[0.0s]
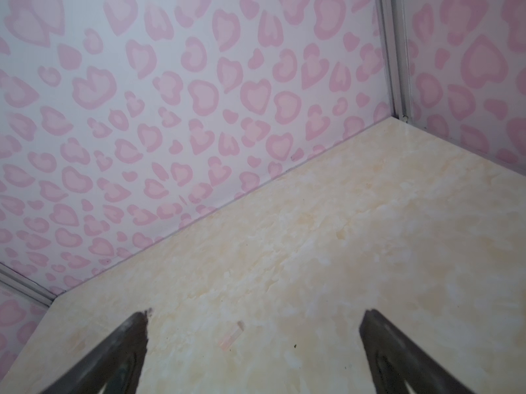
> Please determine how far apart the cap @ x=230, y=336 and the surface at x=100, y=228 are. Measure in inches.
Looks like 20.9 in.
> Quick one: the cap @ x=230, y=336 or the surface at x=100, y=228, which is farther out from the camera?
The more distant is the surface at x=100, y=228.
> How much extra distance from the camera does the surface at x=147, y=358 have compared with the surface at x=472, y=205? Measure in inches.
Depth difference is 2.2 in.
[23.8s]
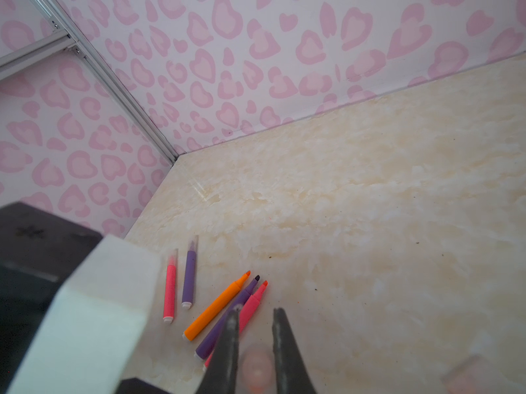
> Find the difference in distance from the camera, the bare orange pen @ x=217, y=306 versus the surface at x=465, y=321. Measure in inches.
Depth difference is 4.1 in.
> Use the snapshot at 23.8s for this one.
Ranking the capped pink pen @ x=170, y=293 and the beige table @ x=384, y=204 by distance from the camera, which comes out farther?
That's the capped pink pen.
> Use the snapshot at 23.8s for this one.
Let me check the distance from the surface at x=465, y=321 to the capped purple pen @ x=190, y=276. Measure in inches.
They're about 13.6 in apart.
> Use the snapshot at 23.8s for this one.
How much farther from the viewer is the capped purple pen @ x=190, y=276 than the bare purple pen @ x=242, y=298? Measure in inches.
That's about 2.7 in.
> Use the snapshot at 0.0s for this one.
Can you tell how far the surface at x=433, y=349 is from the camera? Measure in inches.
Depth: 9.0 in.
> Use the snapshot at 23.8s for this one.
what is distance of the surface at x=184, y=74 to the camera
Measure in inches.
Close to 23.0 in.
